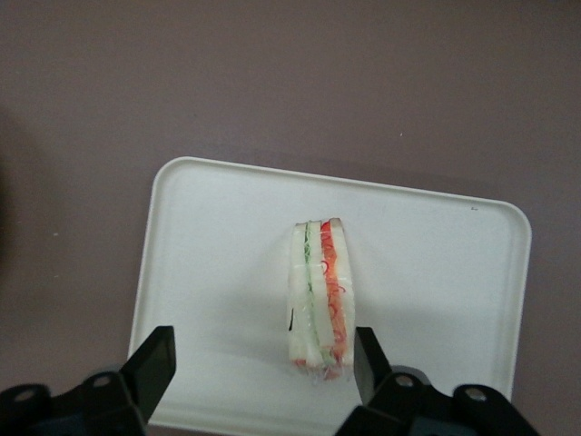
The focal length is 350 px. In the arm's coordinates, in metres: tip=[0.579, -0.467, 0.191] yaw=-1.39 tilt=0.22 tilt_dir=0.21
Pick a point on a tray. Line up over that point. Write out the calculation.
Tray: at (210, 264)
Spot straight below the gripper: (281, 285)
Offset right in the picture ≈ -0.070 m
Offset up in the picture ≈ 0.021 m
Picture right, in the arm's axes = (cos(yaw), sin(yaw)) = (cos(-1.39), sin(-1.39)) = (0.180, -0.984)
Picture up, in the arm's axes = (-sin(yaw), cos(yaw)) = (0.984, 0.180)
Move = offset right × picture right + offset up × picture up = -0.070 × (0.180, -0.984) + 0.021 × (0.984, 0.180) = (0.008, 0.073) m
Goal = tip + move = (0.579, -0.467) + (0.008, 0.073) = (0.587, -0.394) m
Distance to move = √(0.008² + 0.073²) = 0.073 m
Already lined up (within 0.02 m)? 0.073 ≥ 0.02, so no
